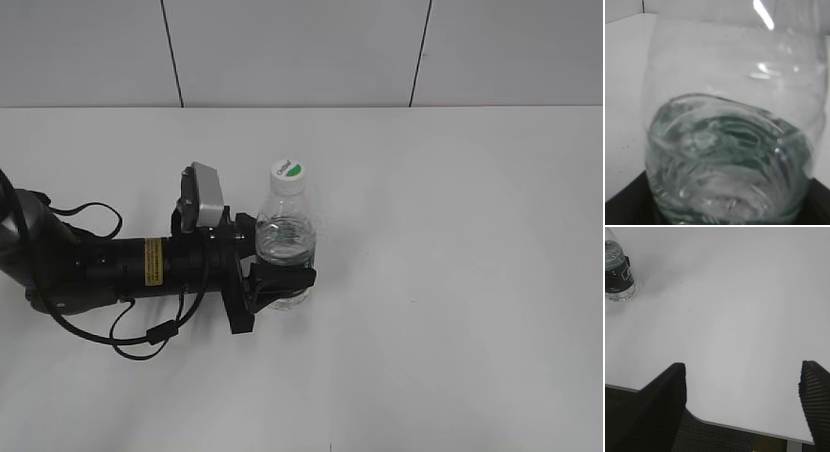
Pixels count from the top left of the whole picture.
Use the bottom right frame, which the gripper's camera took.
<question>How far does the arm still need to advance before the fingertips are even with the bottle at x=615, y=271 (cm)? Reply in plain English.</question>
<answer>The forward distance from the fingertips along the approach axis to the bottle at x=615, y=271 is 30.5 centimeters.</answer>
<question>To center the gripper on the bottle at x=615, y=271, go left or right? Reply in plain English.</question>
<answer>To bring the tool in line with the bottle at x=615, y=271, nudge it left.</answer>
